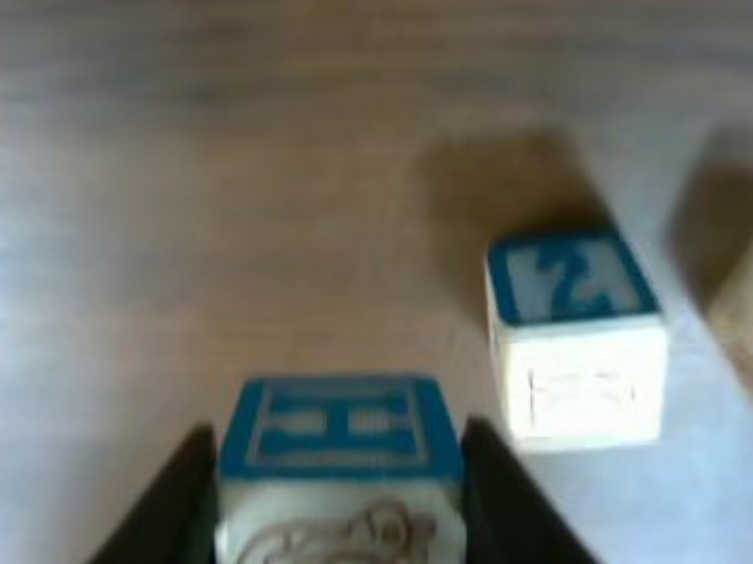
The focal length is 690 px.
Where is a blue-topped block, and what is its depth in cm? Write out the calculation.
Position in the image: (340, 427)
Edge pixels: (230, 427), (450, 427)
Size in pixels = 450 - 230 = 220 px
Physical size: about 2.9 cm
Distance = focal length * physical size / size in pixels = 690 * 2.9 / 220 = 9.1 cm
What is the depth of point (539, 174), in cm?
14.3
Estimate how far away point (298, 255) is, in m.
0.16
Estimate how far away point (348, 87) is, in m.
0.14
